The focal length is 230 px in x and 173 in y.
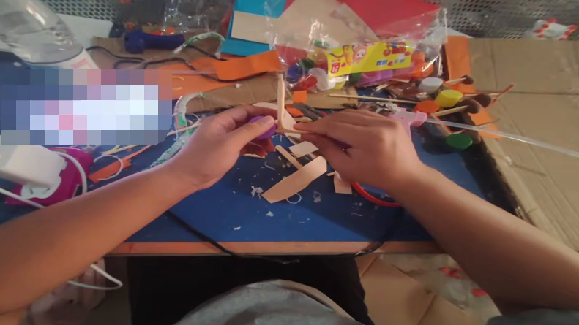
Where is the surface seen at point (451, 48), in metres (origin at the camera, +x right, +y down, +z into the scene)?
(0.302, -0.287, 0.509)

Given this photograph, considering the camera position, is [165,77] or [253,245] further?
[165,77]

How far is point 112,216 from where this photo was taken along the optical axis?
0.193 m

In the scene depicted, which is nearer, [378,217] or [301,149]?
[378,217]

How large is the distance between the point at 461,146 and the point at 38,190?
567 millimetres

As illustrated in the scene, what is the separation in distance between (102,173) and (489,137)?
59.6 cm

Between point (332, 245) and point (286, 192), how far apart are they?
10.0cm

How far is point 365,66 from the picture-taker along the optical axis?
42.0 cm

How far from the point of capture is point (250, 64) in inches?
15.24

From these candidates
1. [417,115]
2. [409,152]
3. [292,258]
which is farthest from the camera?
[417,115]

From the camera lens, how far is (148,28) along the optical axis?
45.6 cm

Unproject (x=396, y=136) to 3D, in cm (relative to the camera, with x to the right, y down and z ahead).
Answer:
(9.4, -3.0, 22.9)

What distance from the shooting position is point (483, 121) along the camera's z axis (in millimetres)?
461

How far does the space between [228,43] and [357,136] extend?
35.5 cm

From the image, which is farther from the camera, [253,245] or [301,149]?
[301,149]

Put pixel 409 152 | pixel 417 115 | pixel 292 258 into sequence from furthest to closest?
pixel 417 115, pixel 292 258, pixel 409 152

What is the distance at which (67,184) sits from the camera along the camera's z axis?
0.235 meters

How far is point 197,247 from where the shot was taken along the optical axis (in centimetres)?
25.2

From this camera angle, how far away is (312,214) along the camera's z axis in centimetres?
30.0

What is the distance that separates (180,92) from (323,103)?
0.791 feet

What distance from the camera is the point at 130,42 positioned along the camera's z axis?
0.391 meters

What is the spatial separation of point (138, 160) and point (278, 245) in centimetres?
24.1

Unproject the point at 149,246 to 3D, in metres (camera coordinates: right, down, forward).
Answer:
(-0.161, 0.129, 0.240)
